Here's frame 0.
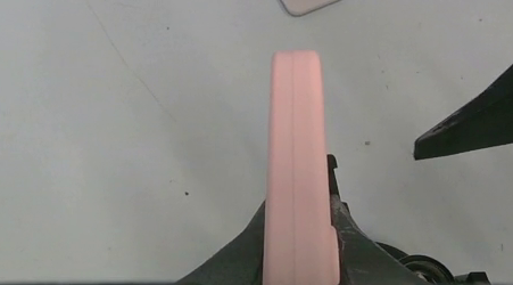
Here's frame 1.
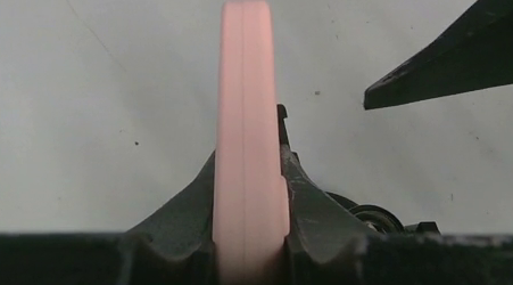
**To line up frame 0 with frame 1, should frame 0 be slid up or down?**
Up.

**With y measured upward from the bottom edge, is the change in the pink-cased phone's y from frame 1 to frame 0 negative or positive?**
Negative.

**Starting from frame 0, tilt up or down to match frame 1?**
Down.

